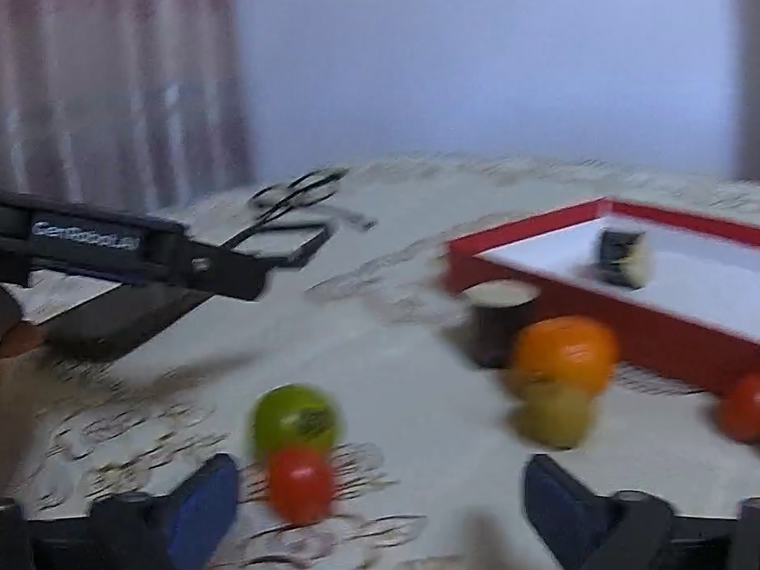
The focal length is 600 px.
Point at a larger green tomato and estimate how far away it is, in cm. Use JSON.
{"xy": [296, 415], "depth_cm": 21.1}
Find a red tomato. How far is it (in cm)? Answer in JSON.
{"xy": [300, 476], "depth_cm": 18.8}
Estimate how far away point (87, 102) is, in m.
1.08
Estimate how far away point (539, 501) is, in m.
0.12
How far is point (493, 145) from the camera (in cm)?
115.1
